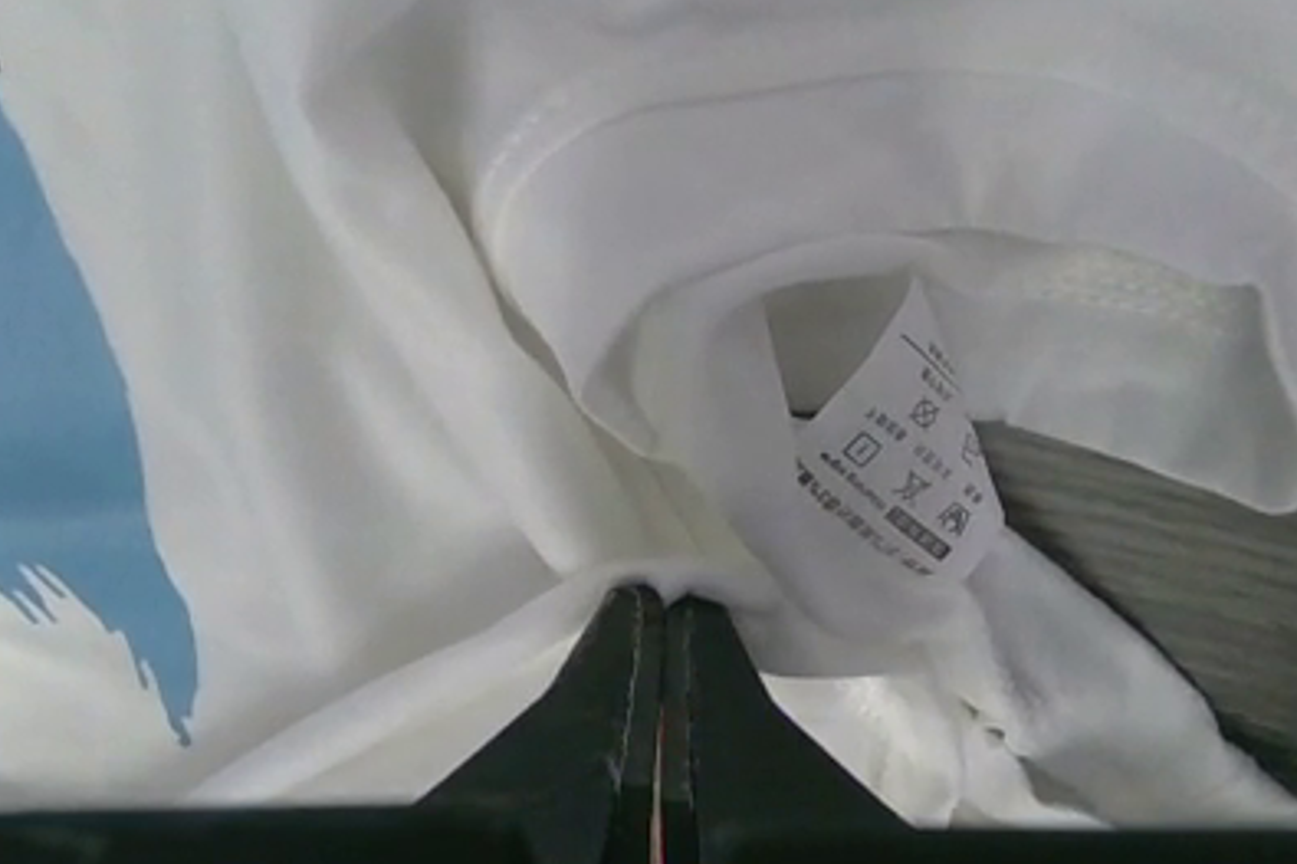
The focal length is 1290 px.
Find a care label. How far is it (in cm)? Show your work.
Position in the image: (888, 464)
Edges: (799, 481), (966, 420)
Apparent span = √((966 − 799)² + (481 − 420)²) = 178 px
True span ≈ 2.0 cm
Distance = focal length × true span ÷ apparent span = 1290 × 2.0 ÷ 178 = 14.5 cm
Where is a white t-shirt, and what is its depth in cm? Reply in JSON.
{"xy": [165, 353], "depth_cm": 16.1}
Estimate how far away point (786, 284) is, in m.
0.13
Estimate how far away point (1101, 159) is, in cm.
12.5
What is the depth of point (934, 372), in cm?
14.0
